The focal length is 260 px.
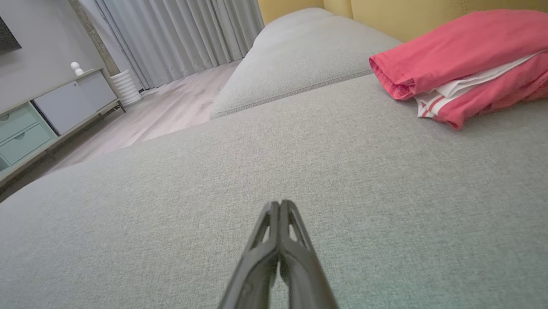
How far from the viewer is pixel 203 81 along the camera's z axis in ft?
10.147

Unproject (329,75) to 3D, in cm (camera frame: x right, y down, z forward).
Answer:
(12.7, -17.9, 62.1)

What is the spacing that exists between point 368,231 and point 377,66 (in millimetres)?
259

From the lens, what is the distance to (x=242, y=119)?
406 millimetres

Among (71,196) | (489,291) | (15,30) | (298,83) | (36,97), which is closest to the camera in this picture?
(489,291)

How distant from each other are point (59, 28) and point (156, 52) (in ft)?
3.579

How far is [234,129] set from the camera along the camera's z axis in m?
0.373

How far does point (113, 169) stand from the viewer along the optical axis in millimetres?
399

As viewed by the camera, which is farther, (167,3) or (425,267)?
(167,3)

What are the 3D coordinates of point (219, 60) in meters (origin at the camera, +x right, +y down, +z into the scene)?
(-0.733, -1.250, 3.690)

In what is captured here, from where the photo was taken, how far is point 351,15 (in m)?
1.511

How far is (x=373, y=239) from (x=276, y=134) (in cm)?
18.4

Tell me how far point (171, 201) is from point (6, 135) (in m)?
2.266

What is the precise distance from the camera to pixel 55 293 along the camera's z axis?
211 millimetres

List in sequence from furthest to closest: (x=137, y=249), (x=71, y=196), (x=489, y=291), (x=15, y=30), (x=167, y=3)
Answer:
(x=167, y=3) > (x=15, y=30) > (x=71, y=196) > (x=137, y=249) > (x=489, y=291)

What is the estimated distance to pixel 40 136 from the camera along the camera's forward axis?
1.956m

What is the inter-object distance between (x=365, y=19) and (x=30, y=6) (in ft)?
10.289

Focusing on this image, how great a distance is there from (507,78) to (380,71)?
0.151 meters

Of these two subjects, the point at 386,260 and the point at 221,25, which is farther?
the point at 221,25

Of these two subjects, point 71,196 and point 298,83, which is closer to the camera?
point 71,196

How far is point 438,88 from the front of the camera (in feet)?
0.811

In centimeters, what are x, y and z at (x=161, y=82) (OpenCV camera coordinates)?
(-160.1, -101.2, 387.4)

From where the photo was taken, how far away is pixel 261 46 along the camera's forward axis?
115.9 centimetres
